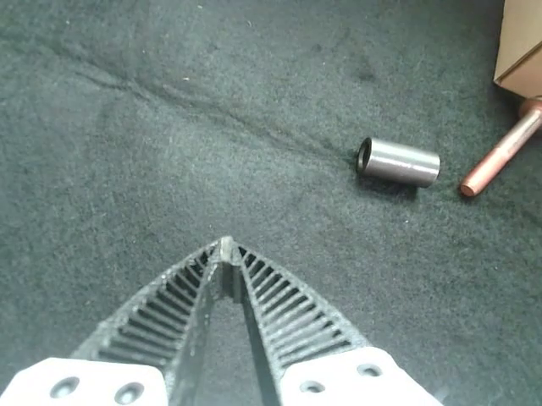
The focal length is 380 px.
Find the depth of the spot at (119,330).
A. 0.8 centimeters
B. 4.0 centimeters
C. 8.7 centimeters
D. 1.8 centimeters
C
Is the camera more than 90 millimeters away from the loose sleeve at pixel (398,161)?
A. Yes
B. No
A
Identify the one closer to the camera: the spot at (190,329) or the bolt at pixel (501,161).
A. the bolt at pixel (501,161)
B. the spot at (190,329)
B
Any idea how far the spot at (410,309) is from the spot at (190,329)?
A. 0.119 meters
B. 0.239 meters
A
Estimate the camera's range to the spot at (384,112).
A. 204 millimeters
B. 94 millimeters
A
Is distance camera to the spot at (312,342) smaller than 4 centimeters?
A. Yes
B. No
B
